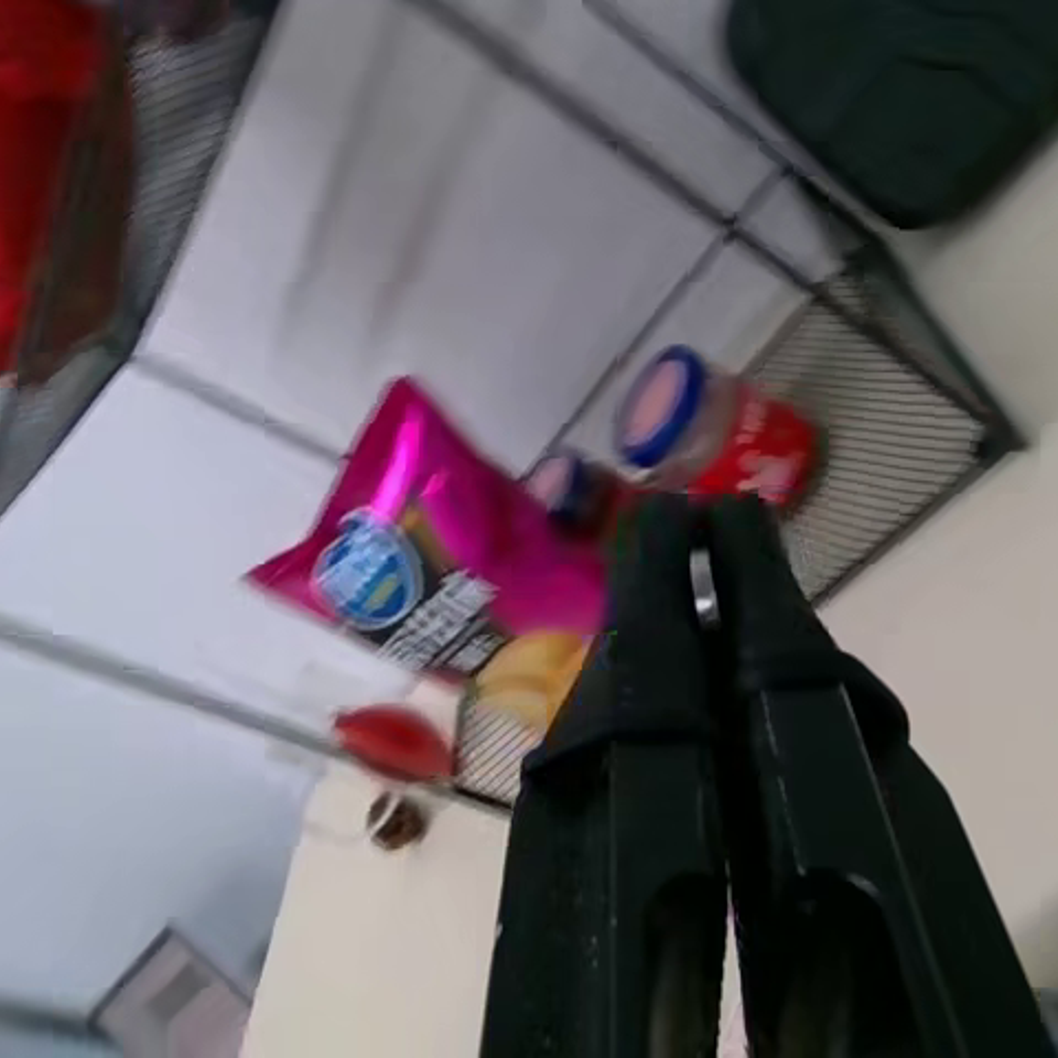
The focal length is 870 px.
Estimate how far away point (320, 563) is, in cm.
40.0
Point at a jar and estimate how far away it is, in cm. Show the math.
Position in the image: (697, 428)
Endpoints: (628, 390), (800, 490)
Apparent span = √((800 − 628)² + (490 − 390)²) = 199 px
Physical span ≈ 9.4 cm
Distance from the camera = focal length × physical span / apparent span = 870 × 9.4 / 199 = 41.1 cm
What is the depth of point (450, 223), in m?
0.508
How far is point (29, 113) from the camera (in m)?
0.261
